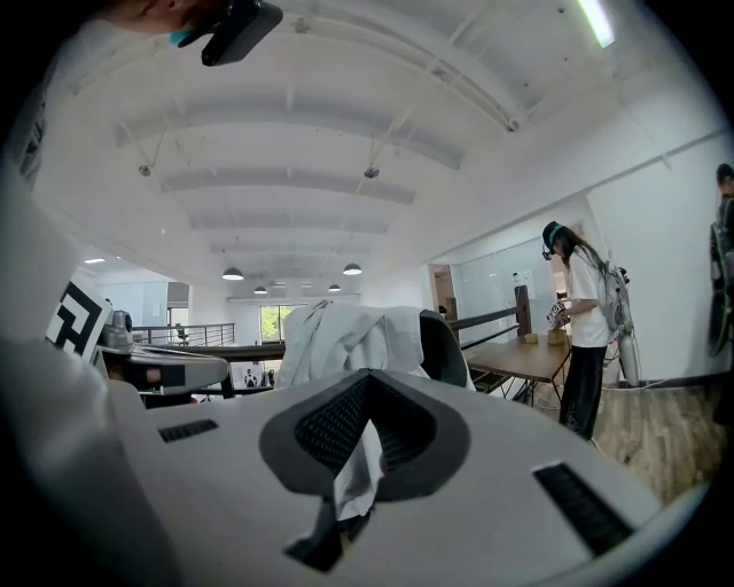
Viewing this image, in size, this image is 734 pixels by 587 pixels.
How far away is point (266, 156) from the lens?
2.334 m

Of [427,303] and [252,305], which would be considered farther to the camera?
[252,305]

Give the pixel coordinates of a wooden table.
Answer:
(528,359)

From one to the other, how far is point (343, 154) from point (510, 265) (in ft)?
14.777

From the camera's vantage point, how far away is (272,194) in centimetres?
326.7

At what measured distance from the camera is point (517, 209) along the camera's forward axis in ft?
6.281

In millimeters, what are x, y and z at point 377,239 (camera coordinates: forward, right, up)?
(5900, 251, 1631)

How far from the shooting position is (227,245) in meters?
4.331

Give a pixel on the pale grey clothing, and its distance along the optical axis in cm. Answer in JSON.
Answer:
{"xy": [345, 334], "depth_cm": 19.2}

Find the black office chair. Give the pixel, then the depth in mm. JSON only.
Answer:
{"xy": [442, 345], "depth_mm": 265}

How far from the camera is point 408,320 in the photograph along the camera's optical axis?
0.198m

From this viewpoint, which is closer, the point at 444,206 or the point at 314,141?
the point at 314,141

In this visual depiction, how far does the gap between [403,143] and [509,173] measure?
1.690 meters

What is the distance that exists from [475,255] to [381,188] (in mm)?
3117

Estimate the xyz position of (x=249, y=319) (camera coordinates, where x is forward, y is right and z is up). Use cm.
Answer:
(627.8, -508.8, -142.2)

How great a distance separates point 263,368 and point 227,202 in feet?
23.734

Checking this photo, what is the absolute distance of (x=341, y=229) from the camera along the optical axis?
15.568ft

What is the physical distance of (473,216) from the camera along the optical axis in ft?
8.764

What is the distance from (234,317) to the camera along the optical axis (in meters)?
6.003
